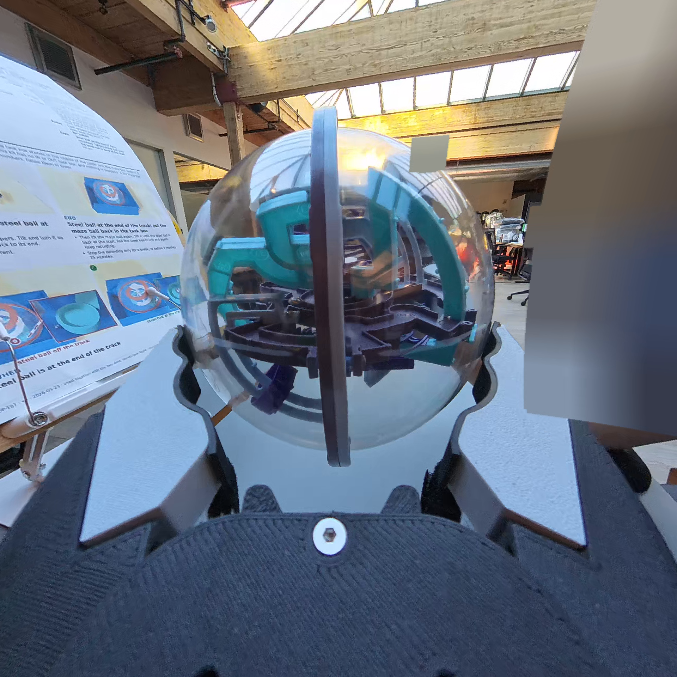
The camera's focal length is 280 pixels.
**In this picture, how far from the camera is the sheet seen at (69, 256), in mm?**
about 299 millimeters

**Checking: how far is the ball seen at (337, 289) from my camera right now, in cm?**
about 8.2 centimeters

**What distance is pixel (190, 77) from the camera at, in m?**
about 4.096 meters

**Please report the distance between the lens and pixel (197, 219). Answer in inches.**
about 4.4 inches

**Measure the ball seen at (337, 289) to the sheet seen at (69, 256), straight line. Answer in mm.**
about 363 millimeters

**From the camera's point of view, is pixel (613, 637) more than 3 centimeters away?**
yes

